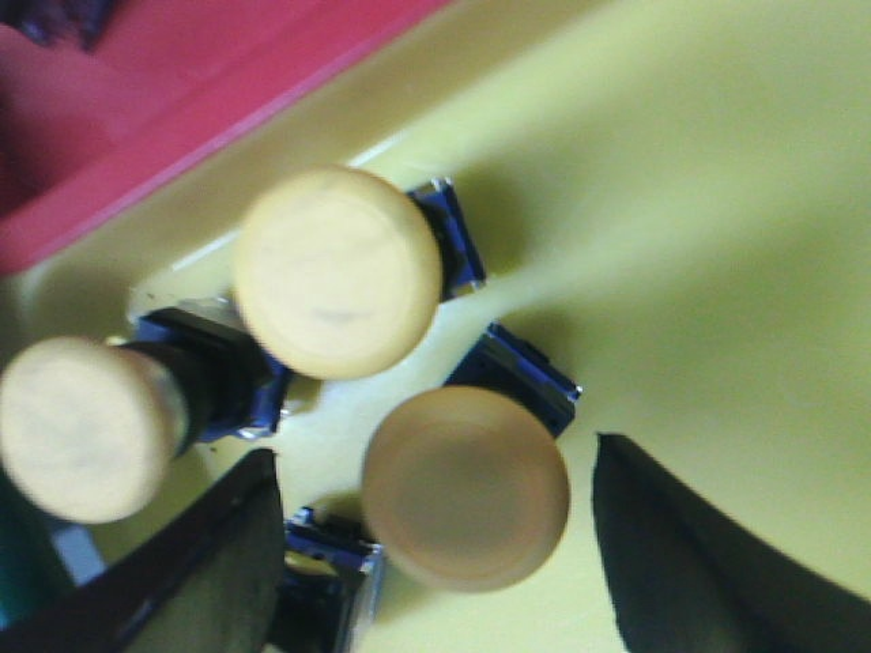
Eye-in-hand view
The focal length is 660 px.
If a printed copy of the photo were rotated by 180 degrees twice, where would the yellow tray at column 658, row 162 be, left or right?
right
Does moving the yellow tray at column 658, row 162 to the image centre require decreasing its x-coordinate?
yes
